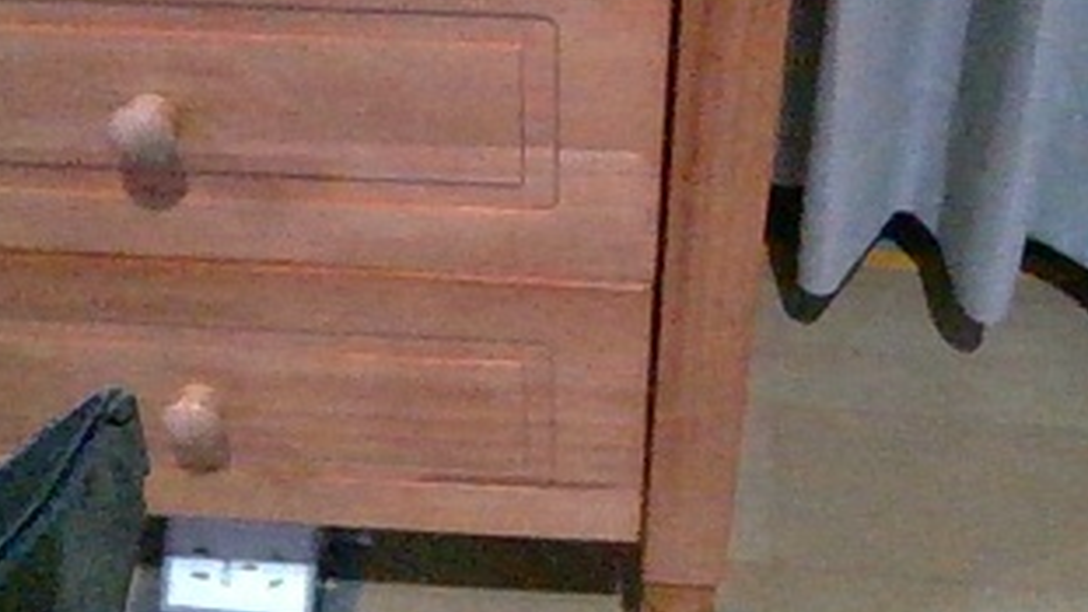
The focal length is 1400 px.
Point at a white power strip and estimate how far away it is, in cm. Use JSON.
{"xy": [225, 568], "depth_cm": 71.7}
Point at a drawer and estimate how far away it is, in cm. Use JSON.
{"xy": [390, 96], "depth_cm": 51.4}
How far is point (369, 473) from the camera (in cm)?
62.3
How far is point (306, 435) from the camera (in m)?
0.612
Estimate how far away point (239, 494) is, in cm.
63.5
